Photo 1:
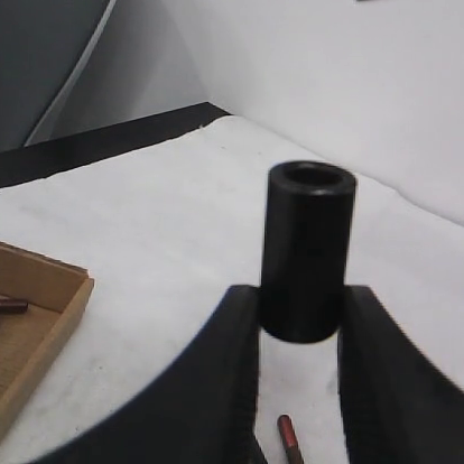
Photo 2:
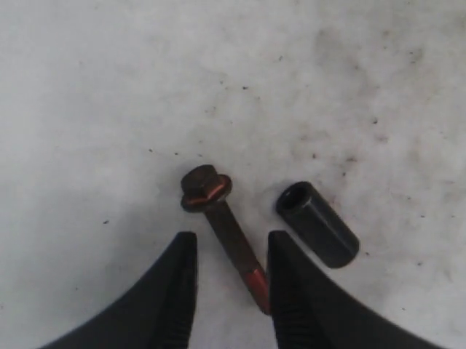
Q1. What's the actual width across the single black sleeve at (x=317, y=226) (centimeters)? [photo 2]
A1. 1.7 centimetres

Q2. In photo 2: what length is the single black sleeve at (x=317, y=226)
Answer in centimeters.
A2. 3.8 centimetres

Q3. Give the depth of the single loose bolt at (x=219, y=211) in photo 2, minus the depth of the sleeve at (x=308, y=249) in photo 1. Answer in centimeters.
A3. 2.3 centimetres

